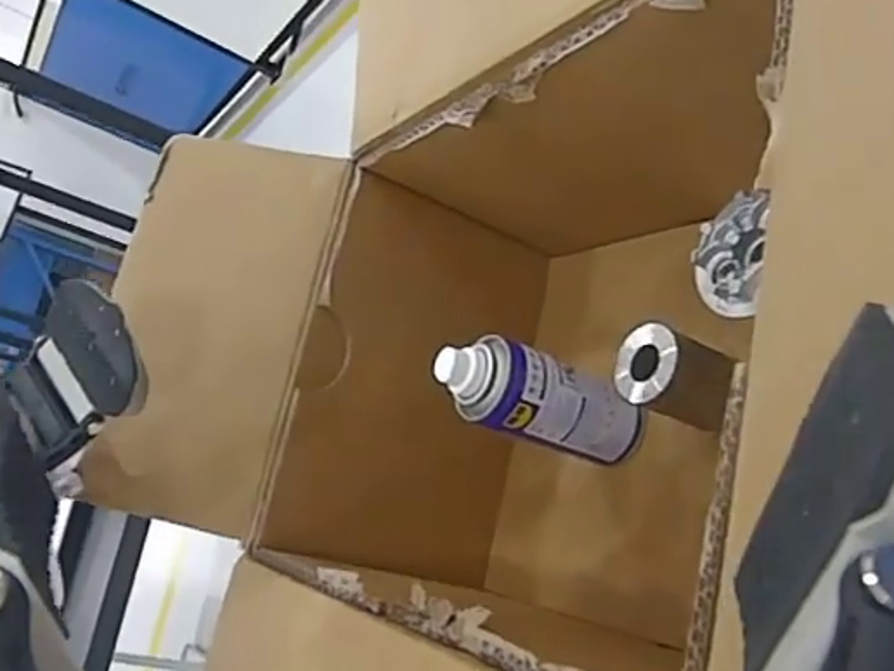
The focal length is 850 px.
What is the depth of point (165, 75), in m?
3.807
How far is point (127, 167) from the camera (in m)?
4.032
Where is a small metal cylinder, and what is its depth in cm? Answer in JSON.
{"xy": [664, 371], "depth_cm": 36.7}
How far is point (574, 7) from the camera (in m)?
0.317
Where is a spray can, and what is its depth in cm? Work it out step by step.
Position in the image: (503, 384)
Edges: (524, 437), (550, 356)
Size in pixels = √((550 - 524)² + (437 - 356)²) = 85 px
True size ≈ 4.0 cm
Distance = focal length × true size / size in pixels = 850 × 4.0 / 85 = 40.0 cm
